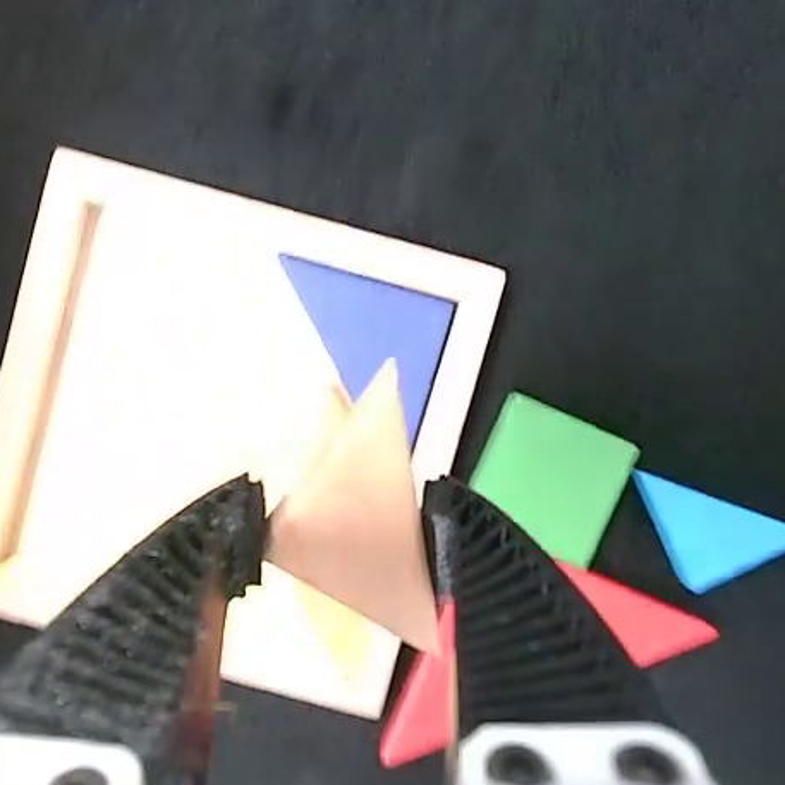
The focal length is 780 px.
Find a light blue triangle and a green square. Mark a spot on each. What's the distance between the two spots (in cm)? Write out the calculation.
Light blue triangle: at (710, 531), depth ~ 20.9 cm
Green square: at (553, 480), depth ~ 20.7 cm
Difference across the image ~ 4.4 cm
Depth difference = 20.9 - 20.7 = 0.2 cm
Distance = sqrt(difference across the image**2 + depth difference**2) = sqrt(4.4**2 + 0.2**2) = 4.4 cm
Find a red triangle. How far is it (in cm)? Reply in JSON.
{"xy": [641, 624], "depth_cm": 20.8}
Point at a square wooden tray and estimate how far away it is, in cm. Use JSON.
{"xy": [24, 432], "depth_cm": 21.1}
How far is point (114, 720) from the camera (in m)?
0.08
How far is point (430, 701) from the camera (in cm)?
21.0
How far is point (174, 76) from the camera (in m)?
0.21
